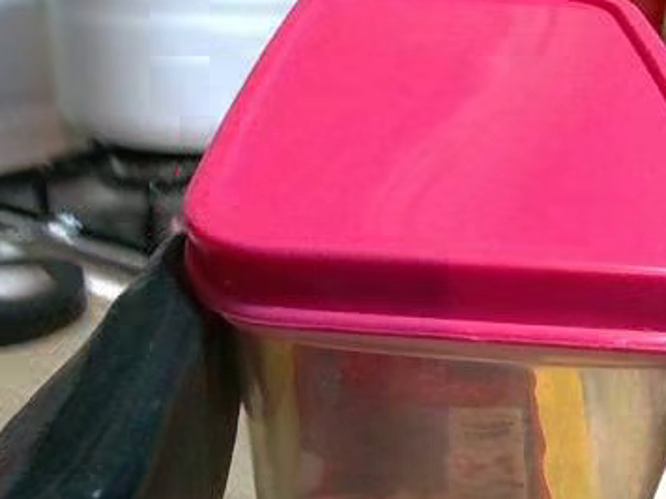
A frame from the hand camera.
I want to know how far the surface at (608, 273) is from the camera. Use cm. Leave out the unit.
6.5

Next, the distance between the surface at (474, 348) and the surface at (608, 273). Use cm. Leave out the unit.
1.4

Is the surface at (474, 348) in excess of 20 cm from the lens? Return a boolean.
false

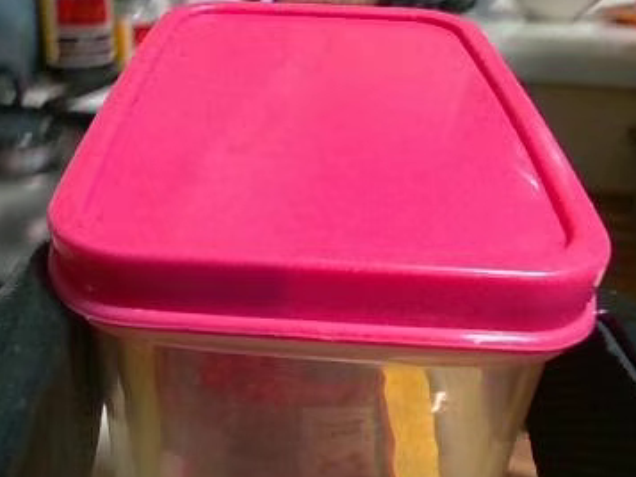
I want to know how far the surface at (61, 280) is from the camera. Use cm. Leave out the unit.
7.3

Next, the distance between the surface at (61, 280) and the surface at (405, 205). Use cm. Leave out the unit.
3.7

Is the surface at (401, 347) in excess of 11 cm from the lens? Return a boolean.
false

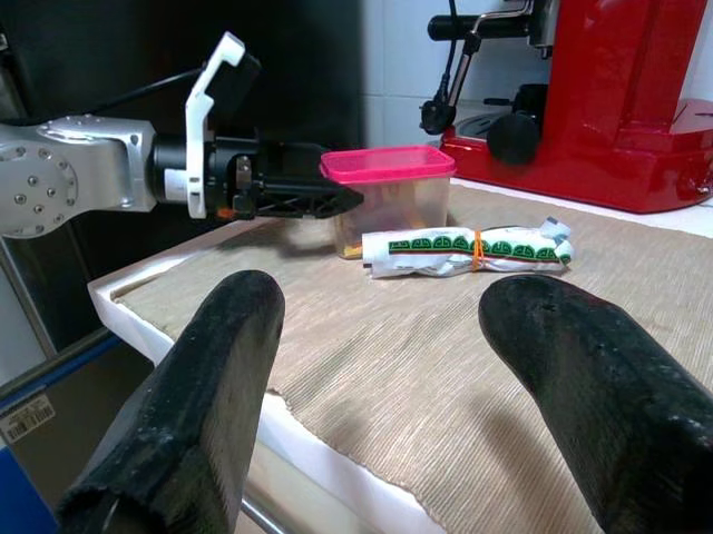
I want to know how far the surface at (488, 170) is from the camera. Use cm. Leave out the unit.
46.9

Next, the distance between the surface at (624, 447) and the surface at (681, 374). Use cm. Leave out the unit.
1.3

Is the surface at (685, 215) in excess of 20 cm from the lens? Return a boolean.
true

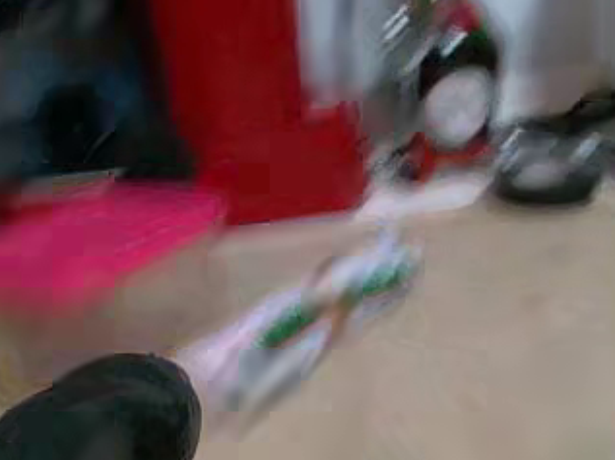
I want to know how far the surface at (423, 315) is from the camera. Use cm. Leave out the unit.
36.4

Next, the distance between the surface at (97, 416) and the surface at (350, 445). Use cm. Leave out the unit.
20.6

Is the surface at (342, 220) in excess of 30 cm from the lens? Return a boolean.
true

